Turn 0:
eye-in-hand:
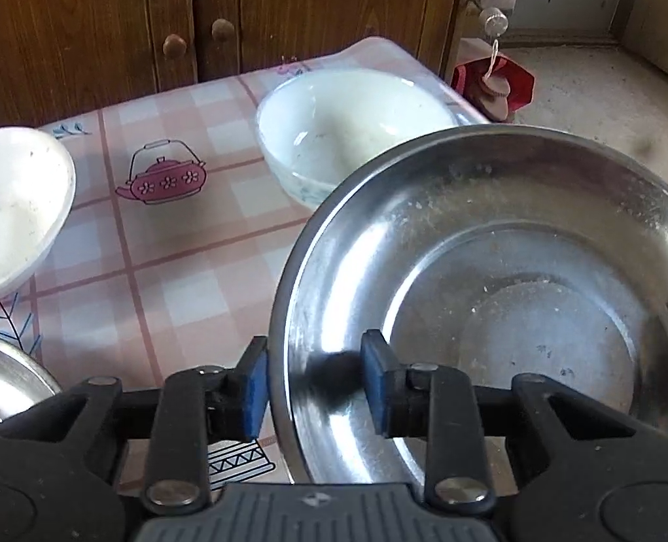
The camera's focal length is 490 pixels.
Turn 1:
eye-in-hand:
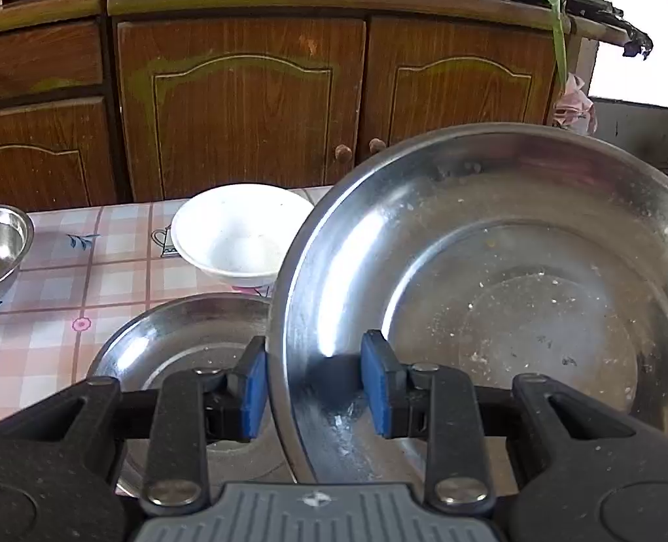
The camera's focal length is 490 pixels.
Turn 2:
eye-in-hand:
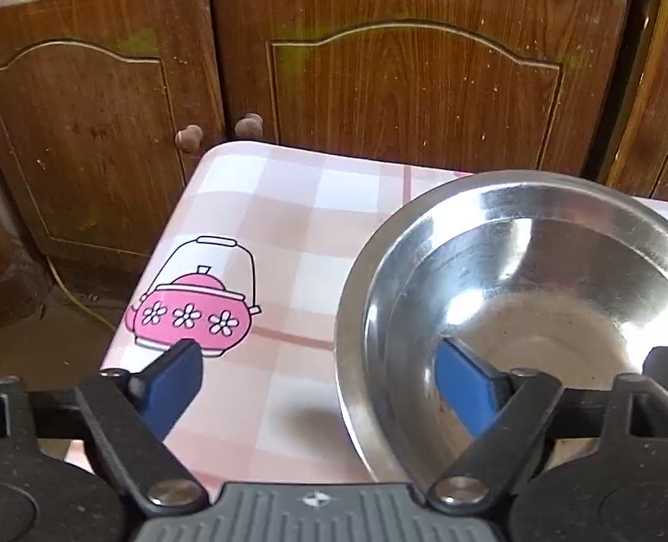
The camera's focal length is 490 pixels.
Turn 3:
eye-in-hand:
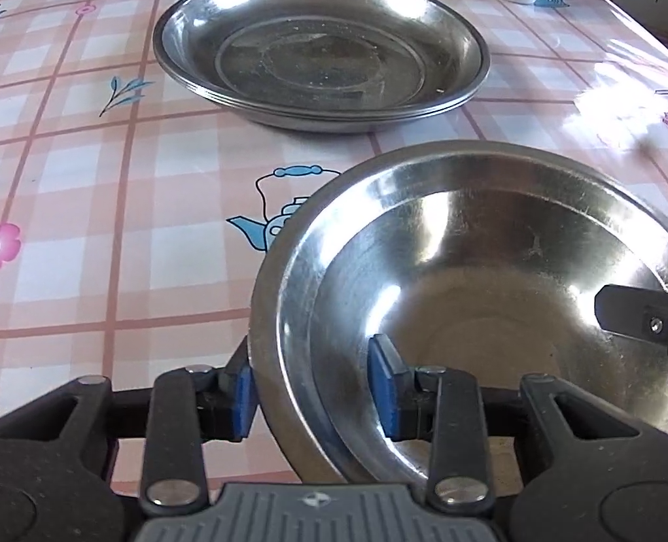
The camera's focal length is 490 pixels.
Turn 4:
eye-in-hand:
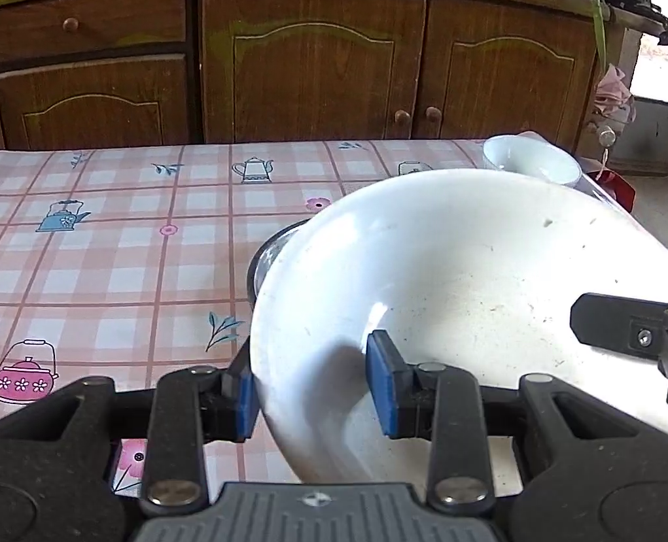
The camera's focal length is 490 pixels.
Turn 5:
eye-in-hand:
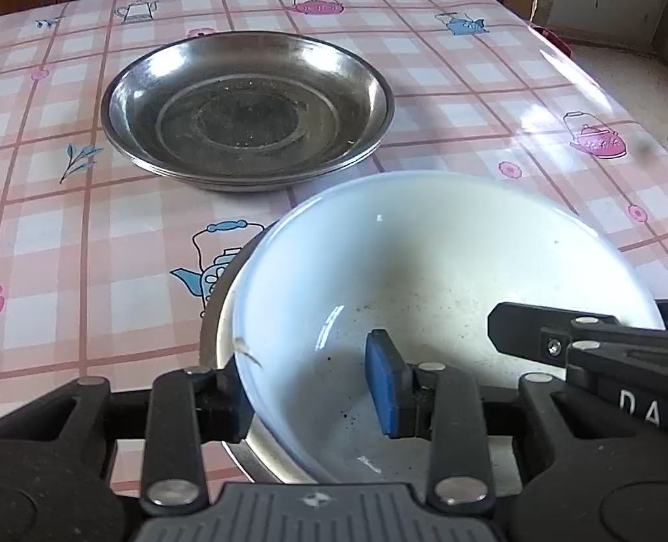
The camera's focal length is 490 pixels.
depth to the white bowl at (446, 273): 17.7 centimetres
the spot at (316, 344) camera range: 15.8 centimetres
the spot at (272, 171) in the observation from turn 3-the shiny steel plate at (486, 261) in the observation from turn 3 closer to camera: the shiny steel plate at (486, 261) in the observation from turn 3
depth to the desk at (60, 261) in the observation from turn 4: 43.1 centimetres
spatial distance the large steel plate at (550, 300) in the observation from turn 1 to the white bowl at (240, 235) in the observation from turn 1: 39.3 centimetres
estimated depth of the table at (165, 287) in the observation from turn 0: 28.4 centimetres
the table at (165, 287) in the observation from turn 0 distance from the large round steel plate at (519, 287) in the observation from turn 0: 20.0 centimetres
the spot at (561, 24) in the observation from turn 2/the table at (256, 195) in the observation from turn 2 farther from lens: the spot at (561, 24) in the observation from turn 2
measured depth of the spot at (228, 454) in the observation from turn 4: 30.2 centimetres
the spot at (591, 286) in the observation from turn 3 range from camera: 17.4 centimetres
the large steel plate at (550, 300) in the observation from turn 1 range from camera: 19.0 centimetres
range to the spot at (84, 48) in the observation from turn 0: 45.9 centimetres
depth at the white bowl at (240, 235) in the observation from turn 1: 52.8 centimetres
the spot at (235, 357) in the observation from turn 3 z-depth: 12.5 centimetres
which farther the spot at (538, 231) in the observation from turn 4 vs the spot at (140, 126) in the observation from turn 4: the spot at (140, 126) in the observation from turn 4
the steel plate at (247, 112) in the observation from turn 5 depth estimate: 35.4 centimetres
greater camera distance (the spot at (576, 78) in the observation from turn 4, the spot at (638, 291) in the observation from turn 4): the spot at (576, 78) in the observation from turn 4
